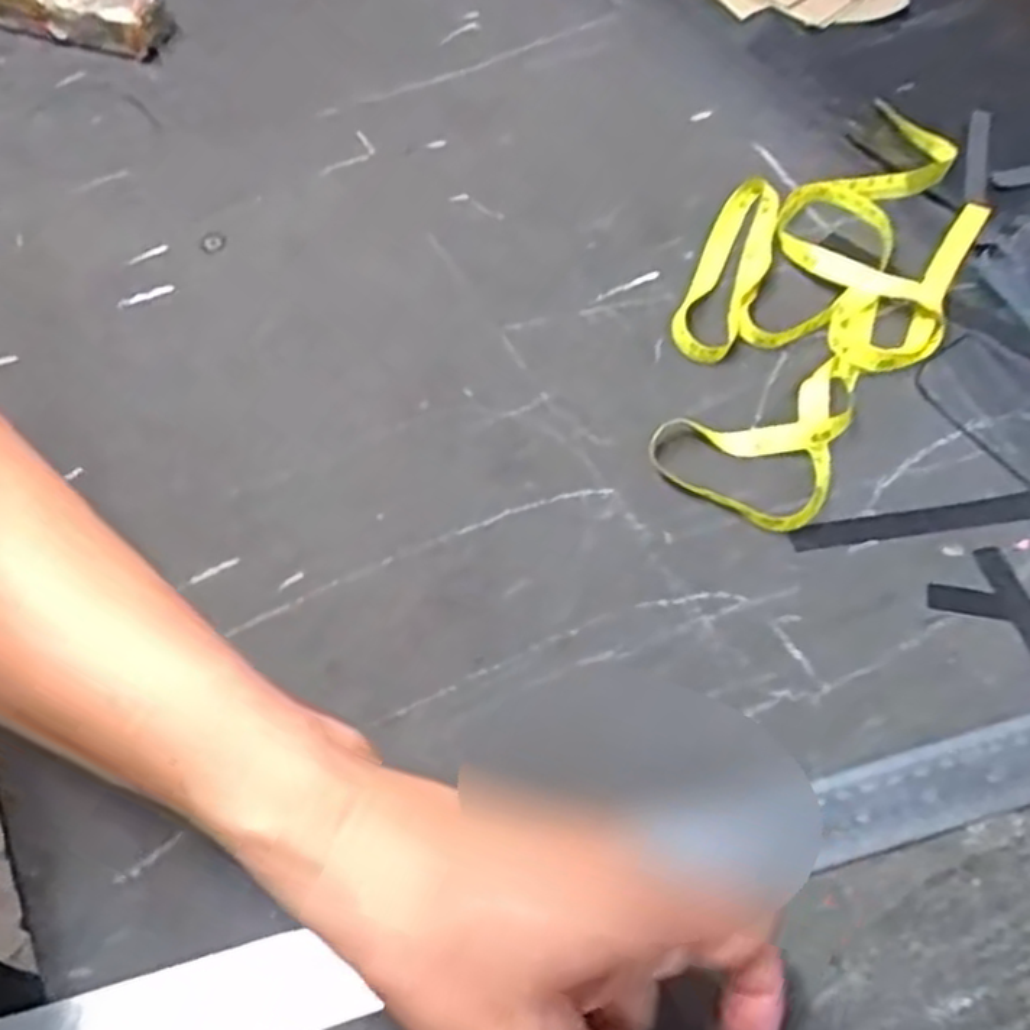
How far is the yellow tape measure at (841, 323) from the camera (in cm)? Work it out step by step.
Edges: (900, 114), (729, 510)
Real size ~ 21.4 cm
Size in the image = sqrt((900 - 729)**2 + (510 - 114)**2) = 431 px
Focal length ~ 1010 px
Distance from the camera = focal length * real size / size in the image = 1010 * 21.4 / 431 = 50.1 cm
